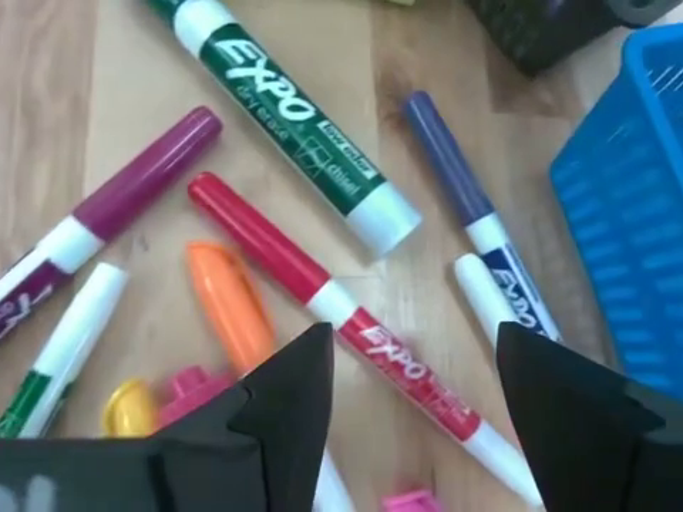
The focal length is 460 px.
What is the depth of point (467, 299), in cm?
14.6
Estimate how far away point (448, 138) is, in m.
0.15
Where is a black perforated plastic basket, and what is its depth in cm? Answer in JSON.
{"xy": [542, 29], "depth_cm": 14.6}
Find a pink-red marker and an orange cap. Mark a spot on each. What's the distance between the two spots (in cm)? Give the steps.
Pink-red marker: at (273, 251), depth: about 12.8 cm
Orange cap: at (225, 290), depth: about 12.3 cm
Difference across the image: about 1.6 cm
Depth difference = 12.8 - 12.3 = 0.5 cm
Distance = sqrt(difference across the image^2 + depth difference^2) = sqrt(1.6^2 + 0.5^2) = 1.7 cm
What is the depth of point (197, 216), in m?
0.13
